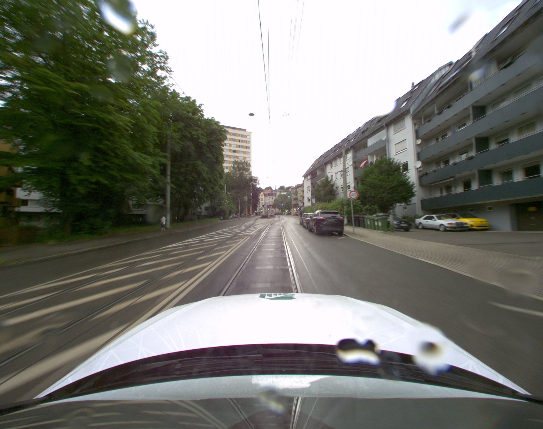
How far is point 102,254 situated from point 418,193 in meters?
29.0

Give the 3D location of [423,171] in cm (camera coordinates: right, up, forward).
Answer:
(1768, 490, 2524)

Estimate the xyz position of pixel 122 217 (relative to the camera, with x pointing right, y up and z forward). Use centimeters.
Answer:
(-2565, -56, 3838)

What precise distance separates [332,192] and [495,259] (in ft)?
117

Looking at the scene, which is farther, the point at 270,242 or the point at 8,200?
the point at 8,200

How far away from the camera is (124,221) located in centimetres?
3789

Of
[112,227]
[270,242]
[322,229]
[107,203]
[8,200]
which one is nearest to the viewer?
[270,242]

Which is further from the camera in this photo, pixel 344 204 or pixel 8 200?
pixel 8 200

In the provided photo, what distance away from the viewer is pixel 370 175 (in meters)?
23.1

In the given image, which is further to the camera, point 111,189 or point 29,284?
point 111,189

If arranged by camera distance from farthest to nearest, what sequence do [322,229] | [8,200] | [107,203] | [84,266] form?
[8,200] → [107,203] → [322,229] → [84,266]

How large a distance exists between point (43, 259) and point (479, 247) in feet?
54.0

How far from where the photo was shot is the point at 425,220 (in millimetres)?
20015

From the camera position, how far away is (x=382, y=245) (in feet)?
32.7

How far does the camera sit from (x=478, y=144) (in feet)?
59.3

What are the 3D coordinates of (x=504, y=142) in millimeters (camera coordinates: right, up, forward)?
(19277, 5873, 17774)

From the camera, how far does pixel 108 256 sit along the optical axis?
8903 mm

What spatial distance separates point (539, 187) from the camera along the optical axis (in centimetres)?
1362

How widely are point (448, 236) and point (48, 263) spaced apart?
1894cm

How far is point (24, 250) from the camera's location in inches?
405

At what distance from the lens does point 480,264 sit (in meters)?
5.97

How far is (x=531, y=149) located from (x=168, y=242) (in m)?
23.8

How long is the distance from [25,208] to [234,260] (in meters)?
52.7
